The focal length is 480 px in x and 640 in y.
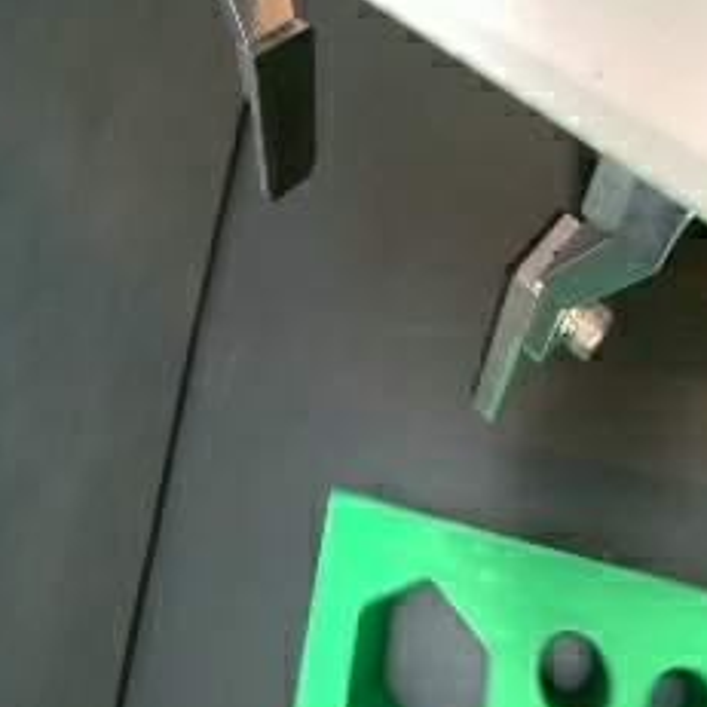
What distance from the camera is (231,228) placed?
30.5 cm

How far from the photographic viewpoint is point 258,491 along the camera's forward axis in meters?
0.258

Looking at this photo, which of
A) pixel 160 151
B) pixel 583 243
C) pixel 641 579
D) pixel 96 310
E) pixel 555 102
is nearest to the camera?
pixel 555 102

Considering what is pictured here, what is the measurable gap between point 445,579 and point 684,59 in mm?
143

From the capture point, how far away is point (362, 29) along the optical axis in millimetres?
306

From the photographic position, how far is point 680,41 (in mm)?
58

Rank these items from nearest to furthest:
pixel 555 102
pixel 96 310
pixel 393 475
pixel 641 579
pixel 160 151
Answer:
pixel 555 102, pixel 641 579, pixel 393 475, pixel 96 310, pixel 160 151

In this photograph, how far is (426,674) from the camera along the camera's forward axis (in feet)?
0.690

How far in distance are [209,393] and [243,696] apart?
12.4cm

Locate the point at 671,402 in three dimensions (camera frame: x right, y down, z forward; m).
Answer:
(0.136, 0.016, 0.204)

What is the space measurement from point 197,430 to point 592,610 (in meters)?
0.213

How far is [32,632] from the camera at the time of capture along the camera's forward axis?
0.236 meters

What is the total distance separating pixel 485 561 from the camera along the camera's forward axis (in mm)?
168

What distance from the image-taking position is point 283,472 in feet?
0.840

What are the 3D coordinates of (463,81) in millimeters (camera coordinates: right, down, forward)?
(63, -116, 273)

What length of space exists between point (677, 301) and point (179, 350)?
10.16 inches

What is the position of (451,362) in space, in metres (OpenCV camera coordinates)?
(0.049, 0.004, 0.240)

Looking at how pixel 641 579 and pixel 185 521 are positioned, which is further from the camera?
pixel 185 521

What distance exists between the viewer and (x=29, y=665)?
23.4 cm

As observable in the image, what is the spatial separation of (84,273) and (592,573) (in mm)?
265

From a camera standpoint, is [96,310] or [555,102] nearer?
[555,102]

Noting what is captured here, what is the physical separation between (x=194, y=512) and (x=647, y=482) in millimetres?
226

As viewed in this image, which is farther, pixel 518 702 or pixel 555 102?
pixel 518 702
